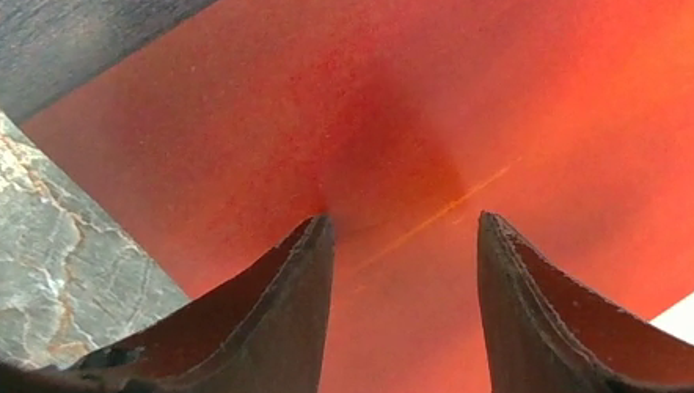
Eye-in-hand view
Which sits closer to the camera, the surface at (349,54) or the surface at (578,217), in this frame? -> The surface at (349,54).
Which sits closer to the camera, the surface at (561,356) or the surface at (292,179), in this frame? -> The surface at (561,356).
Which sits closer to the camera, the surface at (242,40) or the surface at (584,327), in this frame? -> The surface at (584,327).
